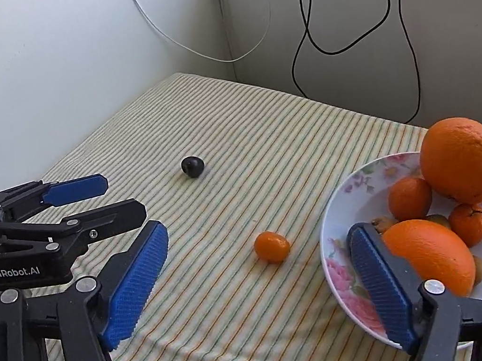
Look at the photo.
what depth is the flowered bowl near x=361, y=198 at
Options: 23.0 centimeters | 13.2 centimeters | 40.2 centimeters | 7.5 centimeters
23.0 centimeters
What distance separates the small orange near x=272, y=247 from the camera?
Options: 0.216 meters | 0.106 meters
0.216 meters
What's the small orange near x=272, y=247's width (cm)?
2.9 centimeters
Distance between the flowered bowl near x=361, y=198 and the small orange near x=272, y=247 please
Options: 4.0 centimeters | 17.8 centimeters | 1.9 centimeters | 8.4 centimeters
8.4 centimeters
